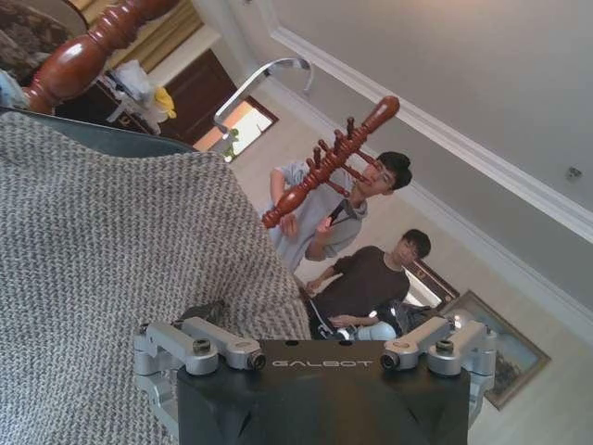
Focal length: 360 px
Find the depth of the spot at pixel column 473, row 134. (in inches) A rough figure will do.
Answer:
108 in
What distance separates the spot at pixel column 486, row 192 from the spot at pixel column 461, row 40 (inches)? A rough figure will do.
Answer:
50 in
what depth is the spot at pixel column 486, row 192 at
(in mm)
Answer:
2923 mm
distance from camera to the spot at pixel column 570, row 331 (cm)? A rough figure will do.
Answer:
302 cm
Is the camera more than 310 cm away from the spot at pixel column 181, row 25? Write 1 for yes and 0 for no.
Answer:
1
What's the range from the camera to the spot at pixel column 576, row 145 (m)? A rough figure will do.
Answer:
2.06 m
